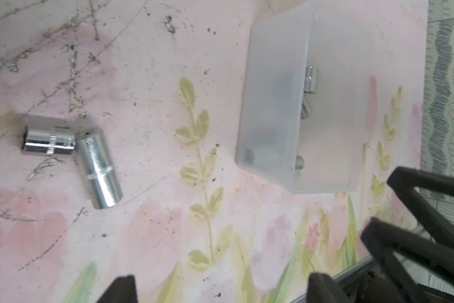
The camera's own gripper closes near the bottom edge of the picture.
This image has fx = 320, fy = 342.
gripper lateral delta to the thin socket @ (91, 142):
left: 79 millimeters
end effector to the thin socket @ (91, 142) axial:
104 millimeters
